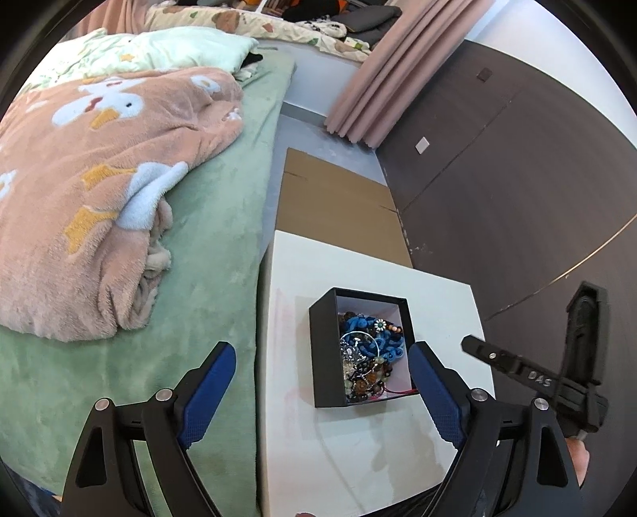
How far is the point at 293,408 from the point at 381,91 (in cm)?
156.0

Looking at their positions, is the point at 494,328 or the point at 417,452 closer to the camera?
the point at 417,452

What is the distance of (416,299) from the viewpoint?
14.71 inches

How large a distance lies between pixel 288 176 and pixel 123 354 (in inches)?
41.37

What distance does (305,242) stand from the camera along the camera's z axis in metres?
0.32

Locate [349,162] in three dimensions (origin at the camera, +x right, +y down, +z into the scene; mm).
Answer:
(174, -694, 1376)

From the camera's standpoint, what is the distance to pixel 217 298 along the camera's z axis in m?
0.24

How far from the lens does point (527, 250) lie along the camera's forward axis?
59.8cm

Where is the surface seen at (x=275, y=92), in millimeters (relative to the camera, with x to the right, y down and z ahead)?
(-133, -544, 565)

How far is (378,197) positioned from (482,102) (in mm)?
809

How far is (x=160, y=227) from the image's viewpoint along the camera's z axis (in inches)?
8.91

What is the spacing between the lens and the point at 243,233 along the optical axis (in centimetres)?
29.3

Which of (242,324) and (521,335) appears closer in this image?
(242,324)

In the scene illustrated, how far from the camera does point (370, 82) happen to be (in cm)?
105.9

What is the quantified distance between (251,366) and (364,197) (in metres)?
1.17

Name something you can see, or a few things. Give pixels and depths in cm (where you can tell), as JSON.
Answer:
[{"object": "green cover", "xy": [215, 247], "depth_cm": 26.5}, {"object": "pink fleece blanket", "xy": [80, 191]}, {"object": "black box", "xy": [323, 370], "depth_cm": 22.3}, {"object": "dark panelled wall", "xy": [518, 179], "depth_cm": 63.5}, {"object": "white table", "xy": [358, 446], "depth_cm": 22.0}, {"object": "pink curtain", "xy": [382, 80], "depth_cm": 103.7}]

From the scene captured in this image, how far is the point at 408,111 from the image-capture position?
1.29 meters

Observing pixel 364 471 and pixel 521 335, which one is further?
pixel 521 335
